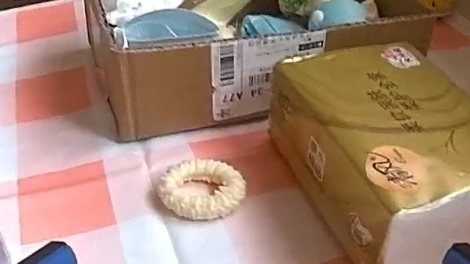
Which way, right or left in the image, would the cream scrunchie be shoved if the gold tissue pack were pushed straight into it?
left

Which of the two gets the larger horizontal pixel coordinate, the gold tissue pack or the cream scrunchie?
the gold tissue pack

